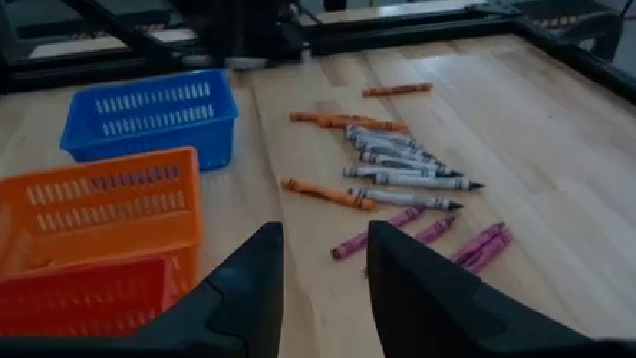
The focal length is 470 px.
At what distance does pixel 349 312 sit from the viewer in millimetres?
307

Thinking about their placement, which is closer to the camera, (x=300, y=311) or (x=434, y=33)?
(x=300, y=311)

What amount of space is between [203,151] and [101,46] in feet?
1.24

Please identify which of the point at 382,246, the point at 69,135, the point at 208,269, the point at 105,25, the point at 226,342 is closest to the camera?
the point at 226,342

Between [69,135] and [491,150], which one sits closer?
[69,135]

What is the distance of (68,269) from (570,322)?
302mm

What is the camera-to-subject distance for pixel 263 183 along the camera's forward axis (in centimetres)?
41.8

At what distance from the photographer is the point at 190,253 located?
280 millimetres

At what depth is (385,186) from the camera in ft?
1.36

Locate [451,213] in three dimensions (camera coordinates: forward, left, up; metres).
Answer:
(0.383, -0.105, -0.027)

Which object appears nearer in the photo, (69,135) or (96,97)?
(69,135)

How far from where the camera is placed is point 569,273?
13.07 inches

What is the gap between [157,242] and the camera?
0.35 meters

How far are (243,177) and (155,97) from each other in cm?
14.1

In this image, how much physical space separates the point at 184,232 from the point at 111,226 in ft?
0.21

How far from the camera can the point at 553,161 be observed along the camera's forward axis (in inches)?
17.23

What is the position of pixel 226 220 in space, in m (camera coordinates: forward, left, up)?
(0.380, 0.076, -0.034)

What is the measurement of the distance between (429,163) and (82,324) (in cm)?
30.4

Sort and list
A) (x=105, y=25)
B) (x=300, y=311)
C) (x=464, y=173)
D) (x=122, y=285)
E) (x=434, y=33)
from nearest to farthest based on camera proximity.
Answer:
(x=122, y=285) → (x=300, y=311) → (x=464, y=173) → (x=105, y=25) → (x=434, y=33)

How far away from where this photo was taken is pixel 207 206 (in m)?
0.40

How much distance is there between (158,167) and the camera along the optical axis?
361mm

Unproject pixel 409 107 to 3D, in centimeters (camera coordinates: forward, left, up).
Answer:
(52.7, -10.1, 8.0)

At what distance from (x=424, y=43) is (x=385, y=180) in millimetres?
338
